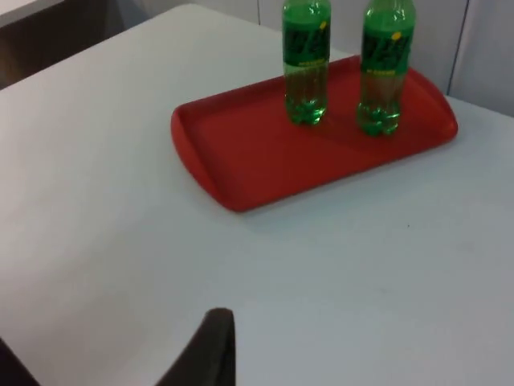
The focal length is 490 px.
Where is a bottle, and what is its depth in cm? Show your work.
Pixel: (305, 73)
Edge pixels: (283, 62), (328, 62)
Apparent span = 328 - 283 = 45 px
Real span ≈ 6.0 cm
Distance = focal length × real span / apparent span = 490 × 6.0 / 45 = 65.3 cm
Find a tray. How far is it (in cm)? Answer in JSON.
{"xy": [241, 152], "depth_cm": 68.5}
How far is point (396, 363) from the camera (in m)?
0.446
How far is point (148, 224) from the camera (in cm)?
60.6
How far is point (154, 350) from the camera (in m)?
0.480
